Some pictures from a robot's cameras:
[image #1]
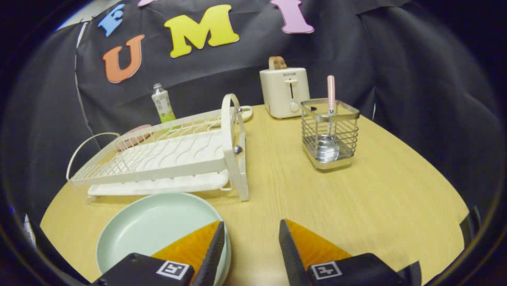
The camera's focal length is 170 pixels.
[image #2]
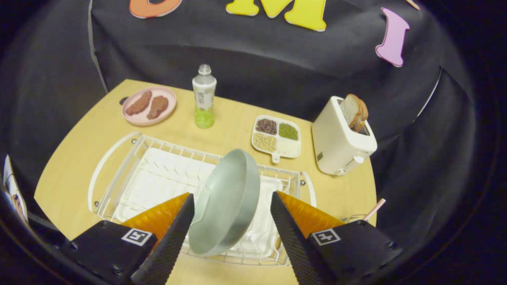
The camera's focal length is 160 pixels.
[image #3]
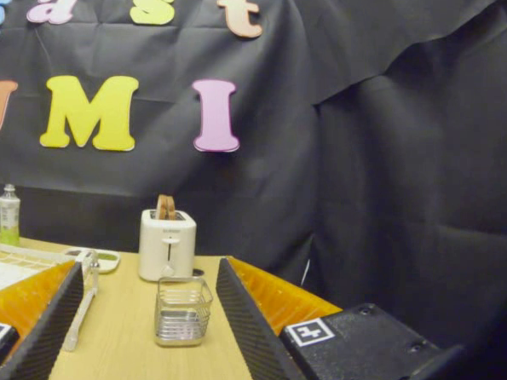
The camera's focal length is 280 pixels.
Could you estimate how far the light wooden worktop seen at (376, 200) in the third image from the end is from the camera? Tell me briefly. Estimated at 17.4 cm.
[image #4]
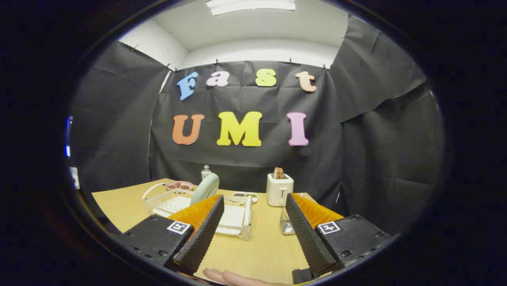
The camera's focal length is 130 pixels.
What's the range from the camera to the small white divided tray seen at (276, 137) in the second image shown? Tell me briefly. 52.9 cm or so.
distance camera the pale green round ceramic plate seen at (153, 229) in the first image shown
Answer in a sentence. I'd estimate 18.2 cm.
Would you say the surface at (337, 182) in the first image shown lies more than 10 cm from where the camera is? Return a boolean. True
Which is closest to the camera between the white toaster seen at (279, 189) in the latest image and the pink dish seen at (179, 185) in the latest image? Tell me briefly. the white toaster
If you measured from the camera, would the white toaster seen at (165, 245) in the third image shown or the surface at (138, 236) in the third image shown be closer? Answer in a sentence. That's the white toaster seen at (165, 245) in the third image shown.
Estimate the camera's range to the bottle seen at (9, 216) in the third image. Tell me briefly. 48.5 cm from the camera.
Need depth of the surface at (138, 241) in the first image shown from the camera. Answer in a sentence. Its depth is about 15.8 cm.
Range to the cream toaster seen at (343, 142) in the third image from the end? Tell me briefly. 38.6 cm from the camera.
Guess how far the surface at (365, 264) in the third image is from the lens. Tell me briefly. Close to 75.8 cm.
